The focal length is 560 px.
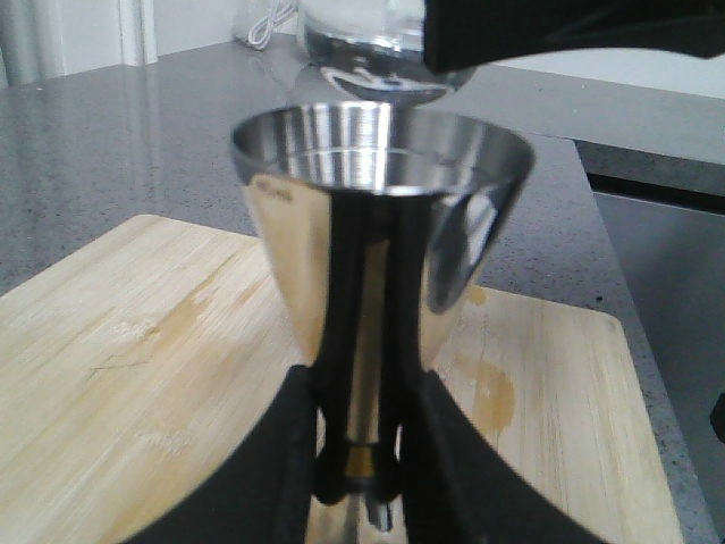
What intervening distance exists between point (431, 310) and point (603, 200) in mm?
700

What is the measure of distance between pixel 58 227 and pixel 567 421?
1.013ft

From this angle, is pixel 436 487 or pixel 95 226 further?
pixel 95 226

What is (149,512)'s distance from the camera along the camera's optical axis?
167 millimetres

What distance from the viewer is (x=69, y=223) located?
0.356m

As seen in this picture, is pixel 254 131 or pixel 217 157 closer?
pixel 254 131

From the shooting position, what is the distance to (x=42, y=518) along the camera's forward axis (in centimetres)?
16.2

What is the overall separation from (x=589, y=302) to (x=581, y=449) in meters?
0.151

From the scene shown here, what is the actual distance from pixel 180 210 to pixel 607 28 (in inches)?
13.01

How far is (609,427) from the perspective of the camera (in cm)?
22.0

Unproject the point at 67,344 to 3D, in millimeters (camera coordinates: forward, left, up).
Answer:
(227, 118, -29)

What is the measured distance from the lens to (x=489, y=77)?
41.73 inches

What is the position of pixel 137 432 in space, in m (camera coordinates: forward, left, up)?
(0.193, 0.076, -0.054)

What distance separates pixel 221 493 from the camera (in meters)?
0.069

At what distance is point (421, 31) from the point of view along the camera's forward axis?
0.117 metres

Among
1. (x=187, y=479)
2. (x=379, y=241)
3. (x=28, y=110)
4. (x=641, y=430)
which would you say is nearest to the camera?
(x=379, y=241)

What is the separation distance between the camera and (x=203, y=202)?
40.7cm

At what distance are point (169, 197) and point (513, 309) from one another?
26.0 cm

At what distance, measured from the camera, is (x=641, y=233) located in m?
0.712

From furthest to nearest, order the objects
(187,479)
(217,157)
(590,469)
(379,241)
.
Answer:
(217,157) → (590,469) → (187,479) → (379,241)

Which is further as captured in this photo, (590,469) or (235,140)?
(590,469)

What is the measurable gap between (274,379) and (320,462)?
0.478ft

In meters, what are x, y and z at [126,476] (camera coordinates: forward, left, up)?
(0.177, 0.073, -0.063)
